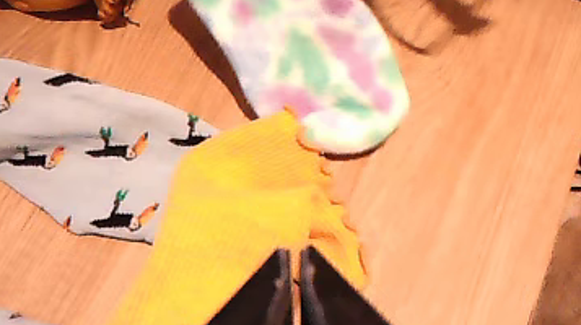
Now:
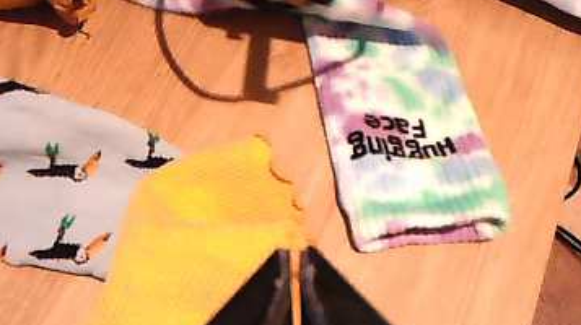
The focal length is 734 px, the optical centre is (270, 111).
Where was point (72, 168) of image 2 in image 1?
[124, 148]
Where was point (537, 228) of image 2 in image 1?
[552, 187]
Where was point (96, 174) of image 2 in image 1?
[145, 153]
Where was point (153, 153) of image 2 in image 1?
[193, 132]
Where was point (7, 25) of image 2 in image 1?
[64, 24]
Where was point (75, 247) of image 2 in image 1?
[129, 217]
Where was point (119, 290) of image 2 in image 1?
[165, 251]
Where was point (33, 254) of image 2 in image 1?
[93, 223]
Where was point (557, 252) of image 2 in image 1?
out of view
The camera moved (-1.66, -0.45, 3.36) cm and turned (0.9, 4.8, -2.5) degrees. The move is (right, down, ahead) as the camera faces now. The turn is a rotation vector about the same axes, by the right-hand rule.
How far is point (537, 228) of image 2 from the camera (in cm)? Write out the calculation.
Match in image 1: (552, 187)
Lens distortion: small
Without the rotation = (552, 187) rotated by (-0.9, -4.8, 2.5) degrees = (480, 207)
Parallax in x = 480 - 537 = -57 px
Pixels from centre = 480 - 270 = 210 px
Depth = (focal length * move right - pixels from centre * move ahead) / parallax = (734 * (-1.66) - 210 * 3.36) / (-57) = (-1218.44 - 705.6) / (-57) = -1924.04 / (-57) = 33.8 cm
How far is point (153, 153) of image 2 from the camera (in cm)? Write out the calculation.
Match in image 1: (193, 132)
Lens distortion: small
Without the rotation = (193, 132) rotated by (-0.9, -4.8, 2.5) degrees = (129, 139)
Parallax in x = 129 - 153 = -24 px
Pixels from centre = 129 - 270 = -141 px
Depth = (focal length * move right - pixels from centre * move ahead) / parallax = (734 * (-1.66) - (-141) * 3.36) / (-24) = (-1218.44 - (-473.76)) / (-24) = -744.68 / (-24) = 31.0 cm
